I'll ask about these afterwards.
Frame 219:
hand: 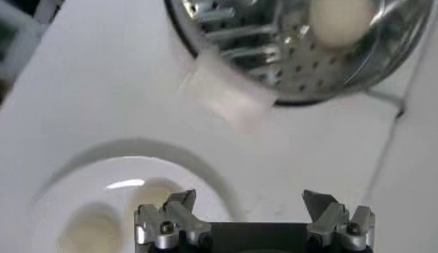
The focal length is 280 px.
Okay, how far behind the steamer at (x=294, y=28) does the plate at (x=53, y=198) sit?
Roughly 6.4 centimetres
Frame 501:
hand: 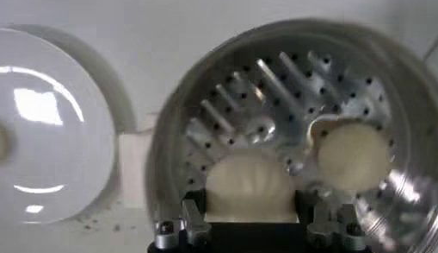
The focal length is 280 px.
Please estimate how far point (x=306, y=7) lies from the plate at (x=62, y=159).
Roughly 47.3 centimetres
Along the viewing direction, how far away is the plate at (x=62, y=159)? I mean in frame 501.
Roughly 49.8 centimetres
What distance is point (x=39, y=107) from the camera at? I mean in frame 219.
Roughly 42.5 centimetres
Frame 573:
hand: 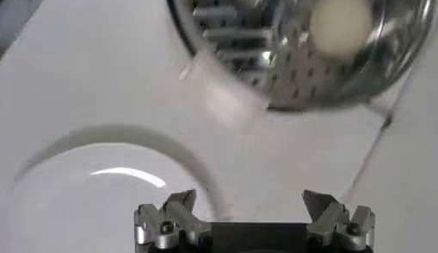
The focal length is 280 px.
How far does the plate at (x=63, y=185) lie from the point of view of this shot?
Roughly 41.7 centimetres
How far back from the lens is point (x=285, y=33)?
Roughly 33.6 centimetres
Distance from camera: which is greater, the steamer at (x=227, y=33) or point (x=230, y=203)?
Point (x=230, y=203)
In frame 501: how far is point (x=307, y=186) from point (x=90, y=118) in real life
Roughly 35.3 centimetres
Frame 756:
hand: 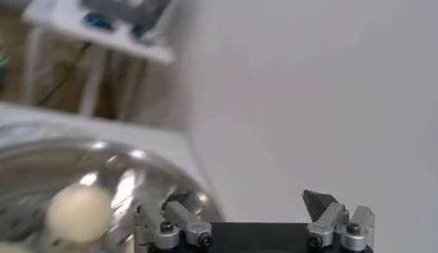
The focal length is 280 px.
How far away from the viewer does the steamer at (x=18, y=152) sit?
Roughly 34.0 centimetres
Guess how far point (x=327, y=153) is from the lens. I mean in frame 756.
Roughly 46.4 centimetres
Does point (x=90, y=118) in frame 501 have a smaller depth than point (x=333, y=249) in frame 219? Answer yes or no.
No
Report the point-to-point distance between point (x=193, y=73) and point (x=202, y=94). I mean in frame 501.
Roughly 7.5 centimetres
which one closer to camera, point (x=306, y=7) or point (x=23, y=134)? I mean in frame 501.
Point (x=306, y=7)
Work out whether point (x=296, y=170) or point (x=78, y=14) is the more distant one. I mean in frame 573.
Point (x=296, y=170)
